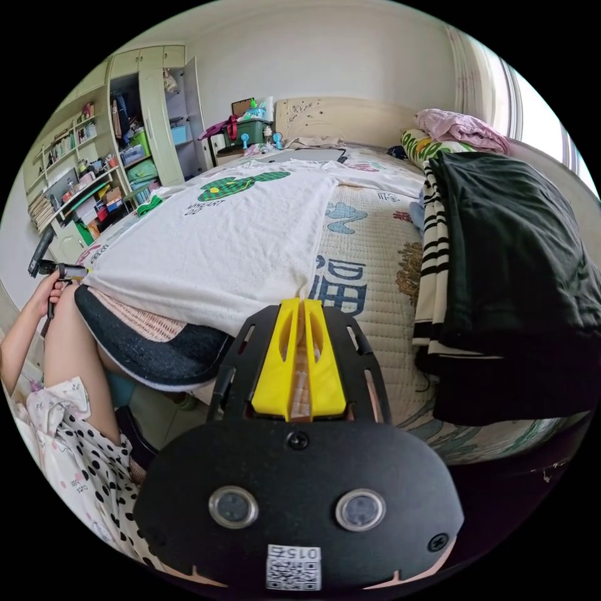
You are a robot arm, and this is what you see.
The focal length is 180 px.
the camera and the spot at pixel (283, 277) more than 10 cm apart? yes
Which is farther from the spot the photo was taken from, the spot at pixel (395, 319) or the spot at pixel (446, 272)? the spot at pixel (395, 319)
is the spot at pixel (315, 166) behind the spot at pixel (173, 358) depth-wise yes
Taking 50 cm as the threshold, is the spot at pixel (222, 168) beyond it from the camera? yes
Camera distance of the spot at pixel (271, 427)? 4.9 cm
